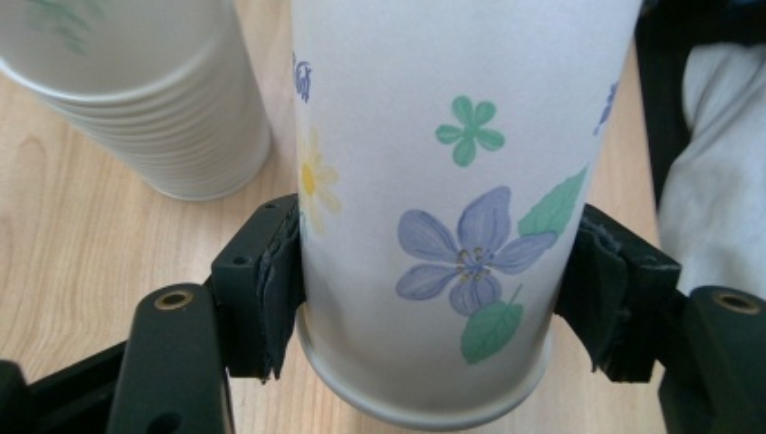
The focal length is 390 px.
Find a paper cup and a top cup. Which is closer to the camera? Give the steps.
Paper cup: at (456, 91), depth ≈ 5.3 cm
Top cup: at (85, 53), depth ≈ 10.0 cm
Depths: 5.3 < 10.0
Closer: paper cup
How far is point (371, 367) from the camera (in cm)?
8.0
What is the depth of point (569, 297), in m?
0.088
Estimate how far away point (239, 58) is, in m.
0.146
